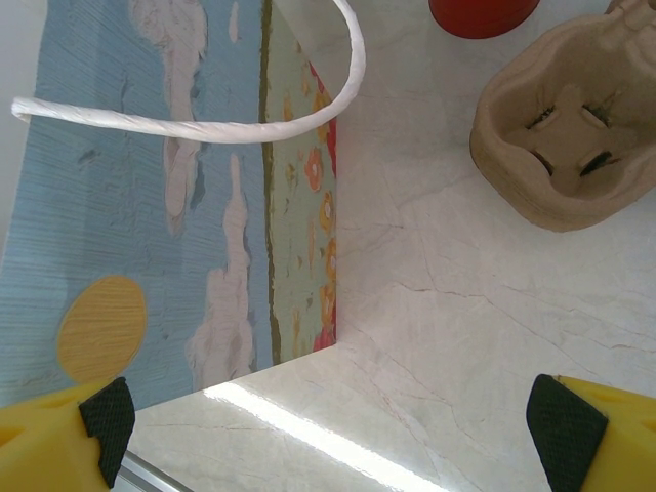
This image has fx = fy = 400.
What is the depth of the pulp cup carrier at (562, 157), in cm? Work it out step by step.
Actual size ≈ 12.2 cm
Opposite edges: (562, 24), (562, 231)
Size in pixels = 231 − 24 = 207 px
Distance = focal length × actual size ÷ size in pixels = 400 × 12.2 ÷ 207 = 23.6 cm
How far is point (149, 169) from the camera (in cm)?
12.7
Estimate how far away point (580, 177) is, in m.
0.256
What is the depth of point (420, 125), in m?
0.339
